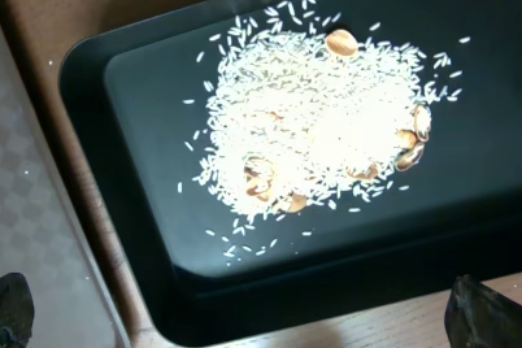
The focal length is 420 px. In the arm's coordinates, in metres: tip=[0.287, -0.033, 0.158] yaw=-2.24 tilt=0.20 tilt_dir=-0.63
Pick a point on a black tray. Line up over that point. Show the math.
Black tray: at (516, 205)
Where the gripper would land: (237, 155)
Gap right in the image ≈ 0.174 m
Gap up in the image ≈ -0.032 m
Image right, in the arm's axes = (cos(yaw), sin(yaw)) = (cos(-2.24), sin(-2.24)) = (-0.620, -0.784)
Image up, in the arm's axes = (-sin(yaw), cos(yaw)) = (0.784, -0.620)
Move = gap right * image right + gap up * image up = 0.174 * (-0.620, -0.784) + (-0.032) * (0.784, -0.620) = (-0.133, -0.117) m
Goal = tip + move = (0.287, -0.033) + (-0.133, -0.117) = (0.154, -0.150) m
Distance to move = sqrt((-0.133)^2 + (-0.117)^2) = 0.177 m
Lined up before moving (within 0.02 m)? 0.177 >= 0.02, so no
